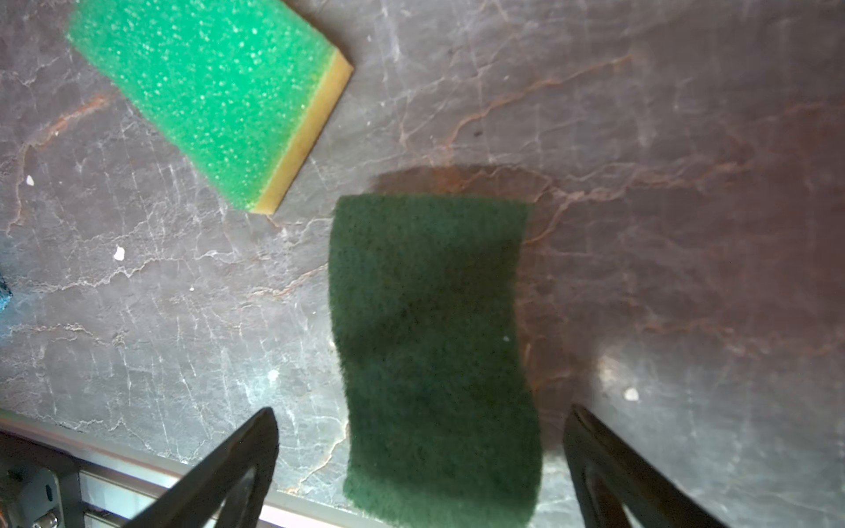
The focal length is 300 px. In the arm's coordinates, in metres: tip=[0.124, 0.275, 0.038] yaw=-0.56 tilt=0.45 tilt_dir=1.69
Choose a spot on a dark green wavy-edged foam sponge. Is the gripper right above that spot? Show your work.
Dark green wavy-edged foam sponge: pixel (444, 424)
Spot straight below the gripper: (424, 413)
Gap right in the image ≈ 0.007 m
Gap up in the image ≈ -0.003 m
Image right, in the arm's axes = (cos(yaw), sin(yaw)) = (cos(-0.56), sin(-0.56)) = (0.847, -0.531)
Image up, in the arm's axes = (-sin(yaw), cos(yaw)) = (0.531, 0.847)
Move = gap right · image right + gap up · image up = 0.007 · (0.847, -0.531) + (-0.003) · (0.531, 0.847) = (0.004, -0.006) m
New position = tip + move = (0.124, 0.275) + (0.004, -0.006) = (0.128, 0.269) m
Length of the move = √(0.004² + (-0.006)²) = 0.007 m
Lined up (within 0.02 m)? 0.007 < 0.02, so yes
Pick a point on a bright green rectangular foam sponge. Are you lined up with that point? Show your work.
Bright green rectangular foam sponge: pixel (227, 70)
Spot straight below the gripper: (424, 413)
Gap right in the image ≈ -0.077 m
Gap up in the image ≈ 0.112 m
Image right, in the arm's axes = (cos(yaw), sin(yaw)) = (cos(-0.56), sin(-0.56)) = (0.847, -0.531)
Image up, in the arm's axes = (-sin(yaw), cos(yaw)) = (0.531, 0.847)
Move = gap right · image right + gap up · image up = -0.077 · (0.847, -0.531) + 0.112 · (0.531, 0.847) = (-0.006, 0.136) m
New position = tip + move = (0.124, 0.275) + (-0.006, 0.136) = (0.118, 0.411) m
Length of the move = √((-0.006)² + 0.136²) = 0.136 m
Lined up (within 0.02 m)? 0.136 ≥ 0.02, so no
